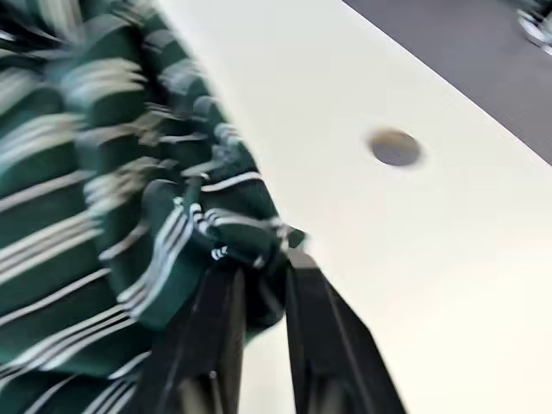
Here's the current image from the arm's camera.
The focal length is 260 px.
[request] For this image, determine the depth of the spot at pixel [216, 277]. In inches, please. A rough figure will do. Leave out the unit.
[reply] 3
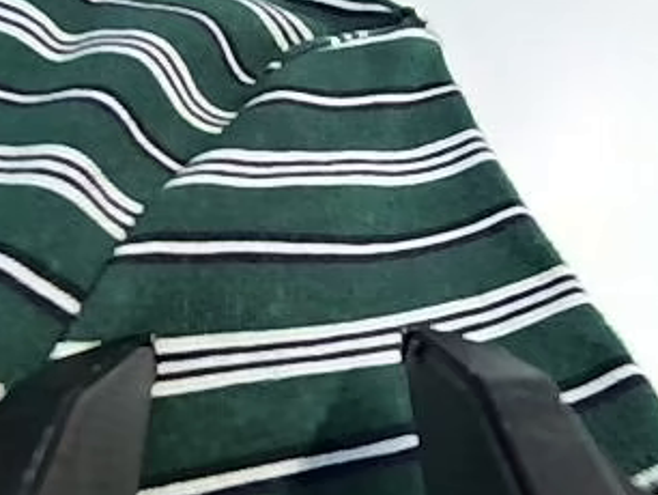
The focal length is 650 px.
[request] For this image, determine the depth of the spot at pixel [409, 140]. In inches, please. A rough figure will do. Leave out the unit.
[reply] 6
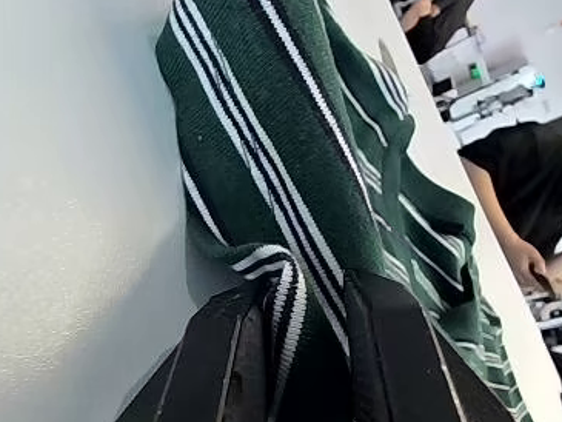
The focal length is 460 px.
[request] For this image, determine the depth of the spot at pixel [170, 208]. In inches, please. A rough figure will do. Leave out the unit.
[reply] 5
